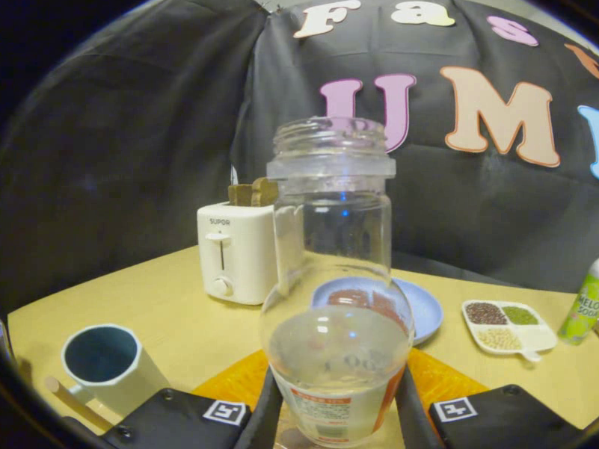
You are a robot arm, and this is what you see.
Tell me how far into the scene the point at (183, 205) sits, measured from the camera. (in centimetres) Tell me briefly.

Around 84.1 centimeters.

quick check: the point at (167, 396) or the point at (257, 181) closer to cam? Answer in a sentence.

The point at (167, 396) is closest.

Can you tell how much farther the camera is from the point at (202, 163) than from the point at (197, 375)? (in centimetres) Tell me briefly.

67.0 centimeters.

